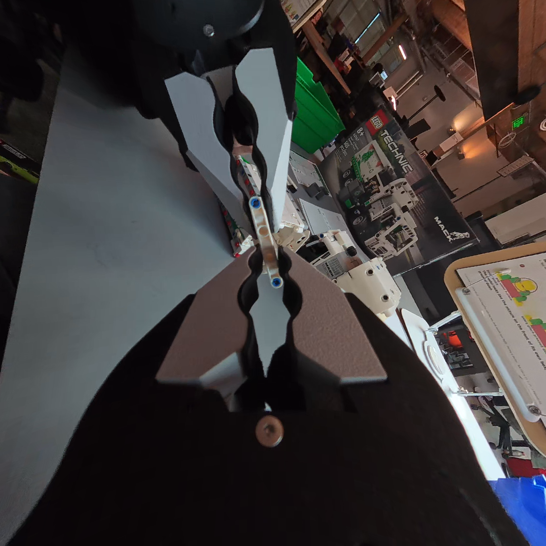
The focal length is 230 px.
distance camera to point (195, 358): 2.7 in
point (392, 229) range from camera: 19.4 in
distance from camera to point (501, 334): 15.2 in
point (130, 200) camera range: 8.2 in
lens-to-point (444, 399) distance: 2.3 in
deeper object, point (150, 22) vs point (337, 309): Point (150, 22)
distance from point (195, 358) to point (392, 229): 20.5 in
